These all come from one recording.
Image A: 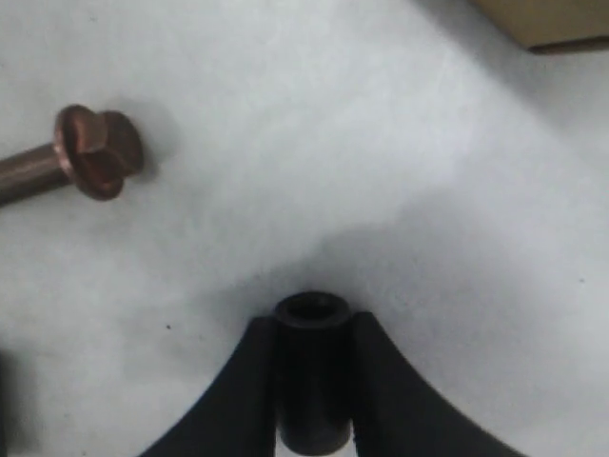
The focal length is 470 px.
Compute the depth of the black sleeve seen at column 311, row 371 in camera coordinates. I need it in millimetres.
It's about 100 millimetres away.

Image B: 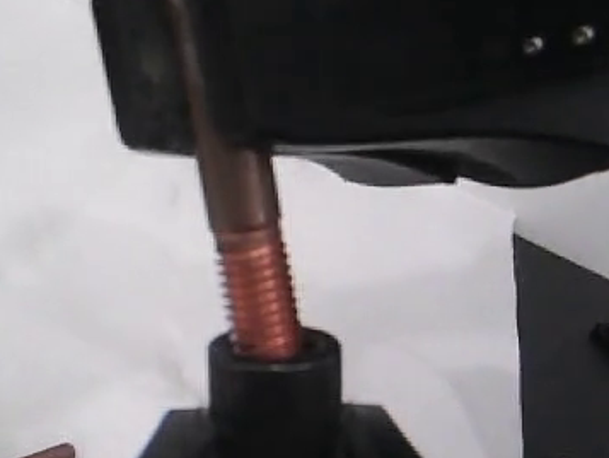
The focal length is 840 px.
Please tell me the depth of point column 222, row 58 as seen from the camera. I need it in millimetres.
I'd estimate 109 millimetres.

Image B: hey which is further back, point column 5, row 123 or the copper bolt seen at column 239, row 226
It would be point column 5, row 123.

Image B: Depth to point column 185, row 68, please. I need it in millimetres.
The depth is 112 millimetres.

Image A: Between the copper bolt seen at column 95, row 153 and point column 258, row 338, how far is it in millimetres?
Around 51 millimetres.

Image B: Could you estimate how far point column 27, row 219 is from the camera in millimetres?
It's about 458 millimetres away.

